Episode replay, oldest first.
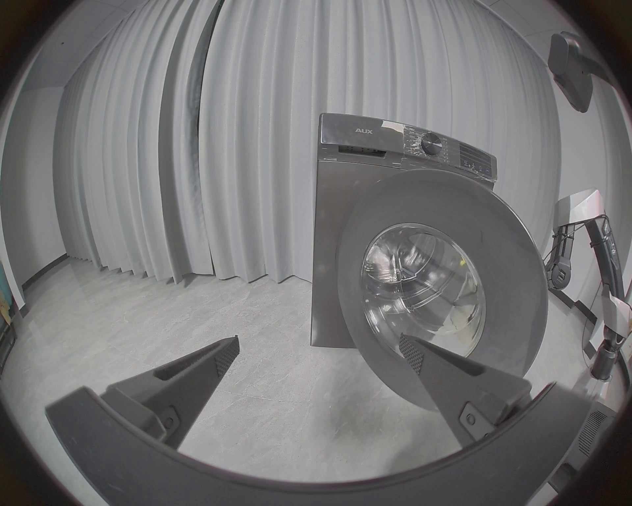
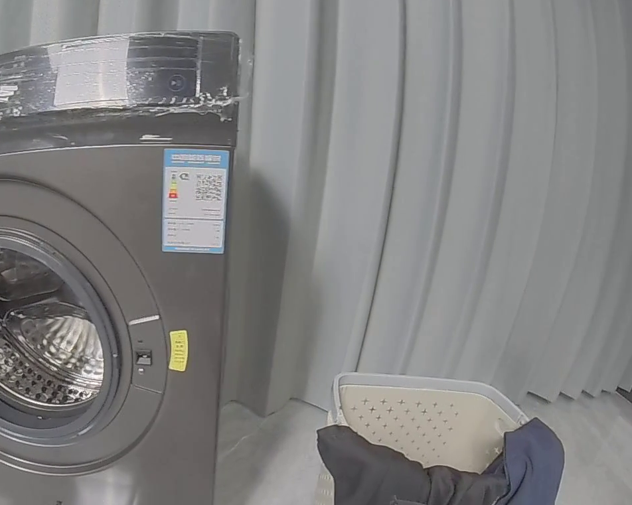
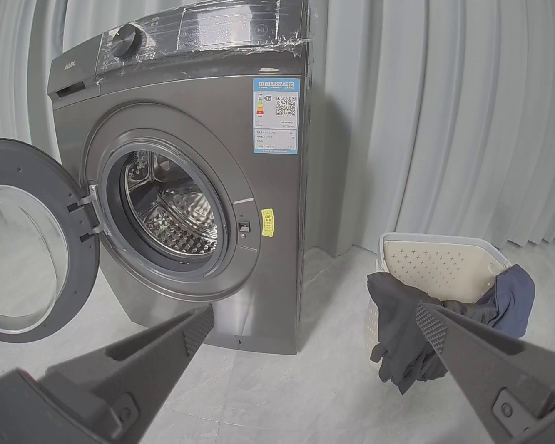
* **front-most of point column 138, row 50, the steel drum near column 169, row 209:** point column 138, row 50
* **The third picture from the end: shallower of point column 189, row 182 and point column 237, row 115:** point column 237, row 115
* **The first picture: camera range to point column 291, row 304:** 95.9 cm
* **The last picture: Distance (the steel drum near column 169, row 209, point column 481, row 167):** 140.0 cm
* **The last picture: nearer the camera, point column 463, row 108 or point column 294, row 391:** point column 294, row 391
